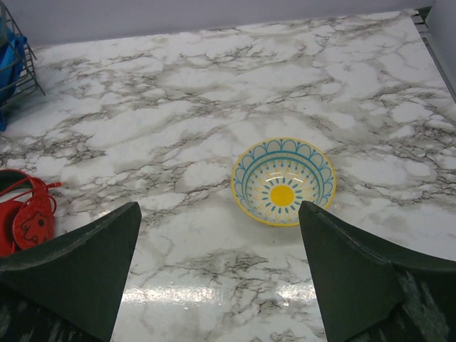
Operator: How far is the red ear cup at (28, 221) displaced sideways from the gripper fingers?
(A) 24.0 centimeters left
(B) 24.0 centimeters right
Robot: A
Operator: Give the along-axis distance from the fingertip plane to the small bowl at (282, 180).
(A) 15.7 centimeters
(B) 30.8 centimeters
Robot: A
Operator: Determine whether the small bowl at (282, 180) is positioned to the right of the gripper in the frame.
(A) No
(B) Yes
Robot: B
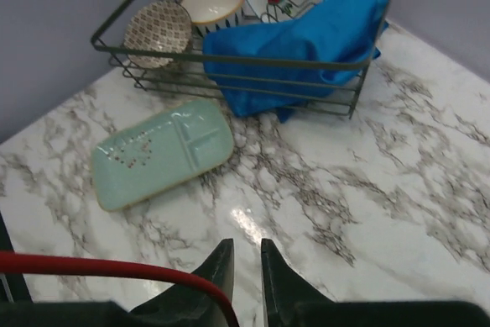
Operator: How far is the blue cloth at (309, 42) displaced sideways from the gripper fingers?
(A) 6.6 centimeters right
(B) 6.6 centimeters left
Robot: A
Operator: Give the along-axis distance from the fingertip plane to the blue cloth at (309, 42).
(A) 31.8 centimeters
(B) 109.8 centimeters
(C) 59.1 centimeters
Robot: A
